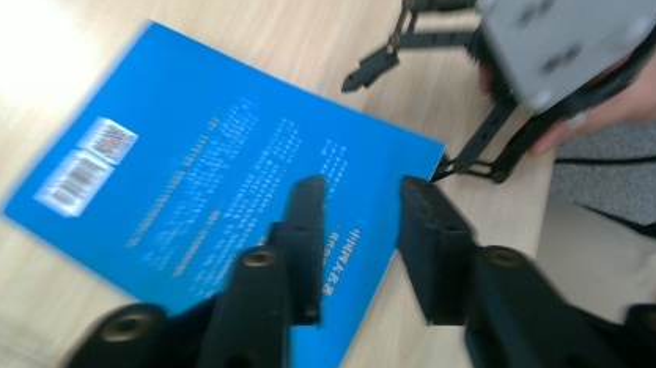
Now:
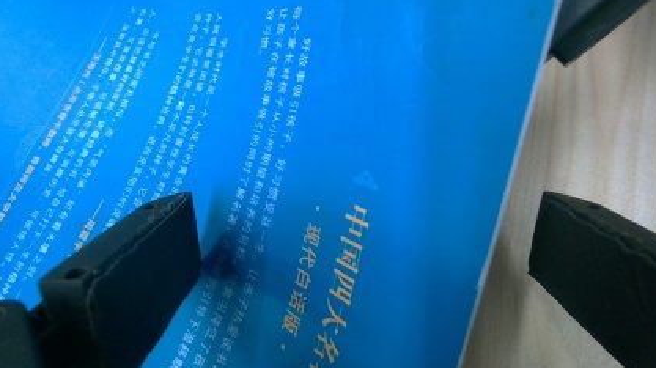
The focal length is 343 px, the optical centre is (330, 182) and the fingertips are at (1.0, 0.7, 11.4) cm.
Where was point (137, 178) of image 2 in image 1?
[243, 194]
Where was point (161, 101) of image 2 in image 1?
[257, 157]
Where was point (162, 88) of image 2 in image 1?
[259, 151]
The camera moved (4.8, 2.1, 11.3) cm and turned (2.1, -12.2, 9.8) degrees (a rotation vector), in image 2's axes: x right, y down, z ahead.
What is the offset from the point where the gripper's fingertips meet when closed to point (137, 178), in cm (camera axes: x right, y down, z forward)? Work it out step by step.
In image 1: (243, 194)
Lens distortion: small
With the camera's turn undone = (243, 194) rotated by (-2.1, 12.2, -9.8) degrees = (322, 214)
Shift in x = 322 - 137 = 185 px
Pixels from centre = 322 - 330 = -8 px
Depth = (focal length * move right - pixels from centre * move ahead) / shift = (343 * 4.8 - (-8) * 11.3) / 185 = (1646.4 - (-90.4)) / 185 = 1736.8 / 185 = 9.4 cm
Right of the camera = (x - centre x) * depth / focal length = (137 - 330) * 9.4 / 343 = -5.3 cm
Down from the camera = (y - centre y) * depth / focal length = (178 - 182) * 9.4 / 343 = -0.1 cm
Offset = (right, down, depth) - fingertips = (-5.3, -0.1, 9.4) - (1.0, 0.7, 11.4) = (-6.3, -0.8, -2.0) cm
Would the fingertips close on that exact spot? no
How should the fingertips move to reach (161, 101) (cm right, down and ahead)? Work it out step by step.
In image 1: (257, 157)
Lens distortion: small
With the camera's turn undone = (257, 157) rotated by (-2.1, 12.2, -9.8) degrees = (329, 176)
Shift in x = 329 - 161 = 168 px
Pixels from centre = 329 - 330 = -1 px
Depth = (focal length * move right - pixels from centre * move ahead) / shift = (343 * 4.8 - (-1) * 11.3) / 168 = (1646.4 - (-11.3)) / 168 = 1657.7 / 168 = 9.9 cm
Right of the camera = (x - centre x) * depth / focal length = (161 - 330) * 9.9 / 343 = -4.9 cm
Down from the camera = (y - centre y) * depth / focal length = (101 - 182) * 9.9 / 343 = -2.3 cm
Offset = (right, down, depth) - fingertips = (-4.9, -2.3, 9.9) - (1.0, 0.7, 11.4) = (-5.9, -3.0, -1.5) cm
Would the fingertips close on that exact spot? no
